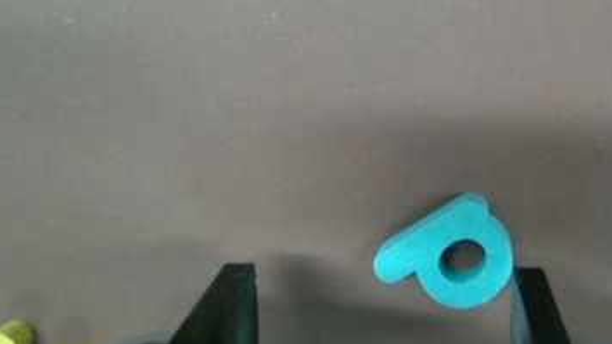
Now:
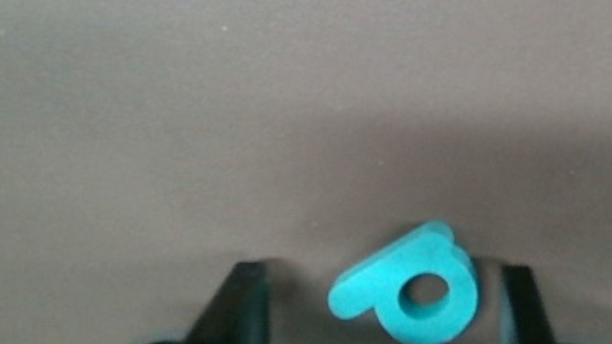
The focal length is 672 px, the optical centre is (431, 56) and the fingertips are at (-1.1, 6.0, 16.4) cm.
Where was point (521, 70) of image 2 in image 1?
[550, 50]
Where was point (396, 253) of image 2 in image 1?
[437, 221]
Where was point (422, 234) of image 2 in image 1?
[461, 203]
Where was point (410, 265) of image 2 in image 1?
[450, 232]
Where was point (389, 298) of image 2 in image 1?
[430, 263]
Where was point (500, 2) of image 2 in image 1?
out of view
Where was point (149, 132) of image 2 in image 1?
[204, 113]
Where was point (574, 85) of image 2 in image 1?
[600, 65]
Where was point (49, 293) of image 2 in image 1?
[113, 262]
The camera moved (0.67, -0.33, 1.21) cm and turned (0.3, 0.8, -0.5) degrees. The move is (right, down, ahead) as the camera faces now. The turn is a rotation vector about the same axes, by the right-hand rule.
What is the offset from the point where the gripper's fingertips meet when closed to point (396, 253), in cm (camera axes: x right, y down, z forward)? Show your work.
Same point in image 1: (437, 221)
Lens distortion: small
Corrected for the turn = (437, 221) rotated by (-0.3, -0.8, 0.5) degrees = (426, 225)
Disparity in x = 426 − 396 = 30 px
Pixels from centre = 426 − 431 = -5 px
Depth = (focal length × move right − pixels from centre × move ahead) / disparity = (672 × 0.67 − (-5) × 1.21) / 30 = (450.24 − (-6.05)) / 30 = 456.29 / 30 = 15.2 cm
Right of the camera = (x − centre x) × depth / focal length = (396 − 431) × 15.2 / 672 = -0.8 cm
Down from the camera = (y − centre y) × depth / focal length = (253 − 56) × 15.2 / 672 = 4.5 cm
From the fingertips = (right, down, depth) − fingertips = (-0.8, 4.5, 15.2) − (-1.1, 6.0, 16.4) = (0.3, -1.5, -1.2) cm
Would closing now pinch that exact spot? maybe
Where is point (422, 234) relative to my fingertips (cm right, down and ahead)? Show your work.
Same point in image 1: (461, 203)
Lens distortion: small
Corrected for the turn = (461, 203) rotated by (-0.3, -0.8, 0.5) degrees = (450, 207)
Disparity in x = 450 − 422 = 28 px
Pixels from centre = 450 − 431 = 19 px
Depth = (focal length × move right − pixels from centre × move ahead) / disparity = (672 × 0.67 − 19 × 1.21) / 28 = (450.24 − 22.99) / 28 = 427.25 / 28 = 15.3 cm
Right of the camera = (x − centre x) × depth / focal length = (422 − 431) × 15.3 / 672 = -0.2 cm
Down from the camera = (y − centre y) × depth / focal length = (234 − 56) × 15.3 / 672 = 4.1 cm
From the fingertips = (right, down, depth) − fingertips = (-0.2, 4.1, 15.3) − (-1.1, 6.0, 16.4) = (0.9, -1.9, -1.1) cm
Would closing now pinch that exact spot? no
